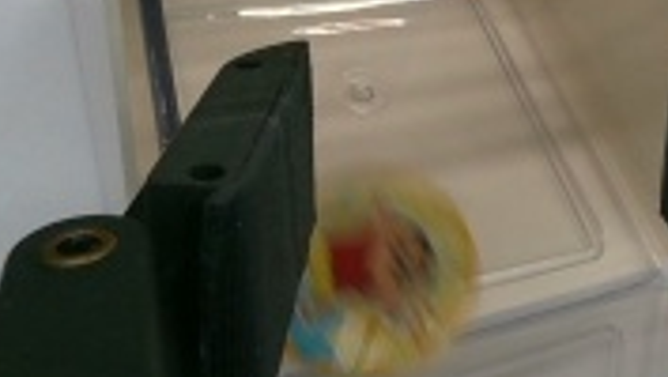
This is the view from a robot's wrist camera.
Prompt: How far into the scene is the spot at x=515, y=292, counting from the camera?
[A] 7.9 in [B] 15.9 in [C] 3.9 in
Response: [A]

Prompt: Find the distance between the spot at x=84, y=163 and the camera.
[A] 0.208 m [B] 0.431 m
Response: [A]

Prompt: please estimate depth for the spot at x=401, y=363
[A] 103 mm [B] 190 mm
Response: [B]

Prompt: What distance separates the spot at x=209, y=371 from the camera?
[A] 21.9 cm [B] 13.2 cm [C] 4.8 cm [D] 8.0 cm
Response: [D]

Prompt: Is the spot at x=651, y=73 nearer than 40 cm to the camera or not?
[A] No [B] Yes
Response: [B]

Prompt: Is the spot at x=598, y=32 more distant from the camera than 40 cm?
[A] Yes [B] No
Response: [B]

